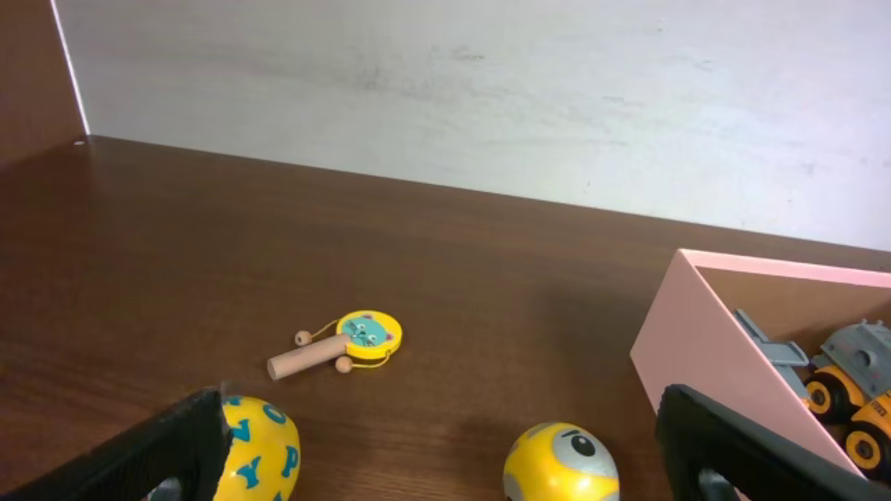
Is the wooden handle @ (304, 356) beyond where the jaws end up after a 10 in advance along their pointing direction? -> nope
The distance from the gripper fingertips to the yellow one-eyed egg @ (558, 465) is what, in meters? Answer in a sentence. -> The gap from the gripper tips to the yellow one-eyed egg @ (558, 465) is around 0.15 m.
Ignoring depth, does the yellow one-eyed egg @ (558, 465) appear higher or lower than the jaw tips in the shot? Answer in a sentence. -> In the shot, the yellow one-eyed egg @ (558, 465) appears lower than the jaw tips.
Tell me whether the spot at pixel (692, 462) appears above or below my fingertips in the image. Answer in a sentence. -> In the image, the spot at pixel (692, 462) is below the fingertips.
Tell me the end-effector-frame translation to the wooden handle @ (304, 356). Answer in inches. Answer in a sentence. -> In the tool frame, the offset from the fingertips to the wooden handle @ (304, 356) is 4 in to the left, 5 in down and 7 in forward.
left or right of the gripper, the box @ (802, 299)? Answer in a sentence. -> Relative to the gripper, the box @ (802, 299) is on the right.
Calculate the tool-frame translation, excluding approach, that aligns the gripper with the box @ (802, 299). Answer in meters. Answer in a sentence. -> To line the gripper up with the box @ (802, 299) in its own frame, it should move 0.27 m to the right and 0.11 m down.
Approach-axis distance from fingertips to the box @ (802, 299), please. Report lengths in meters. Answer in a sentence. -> The along-axis distance from the fingertips to the box @ (802, 299) works out to 0.21 m.
